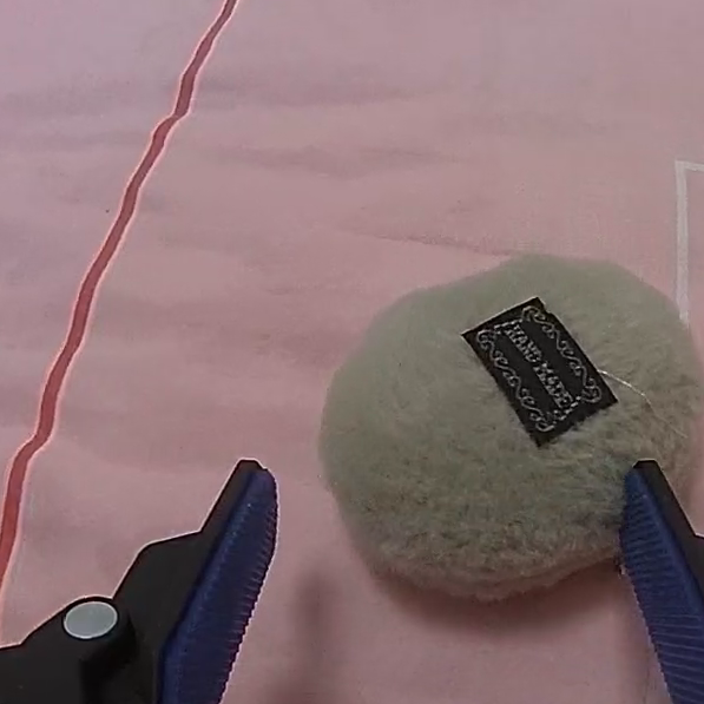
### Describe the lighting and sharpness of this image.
The lighting is soft and somewhat dim, and the image is slightly grainy but clear enough to make out the main object.

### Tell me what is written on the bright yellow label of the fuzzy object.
The label is black; it reads "HAND MADE".

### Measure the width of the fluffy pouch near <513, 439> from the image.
~71 millimeters

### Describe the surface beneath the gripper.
It is a pink, slightly wrinkled surface that looks like fabric, with a darker reddish line running across it.

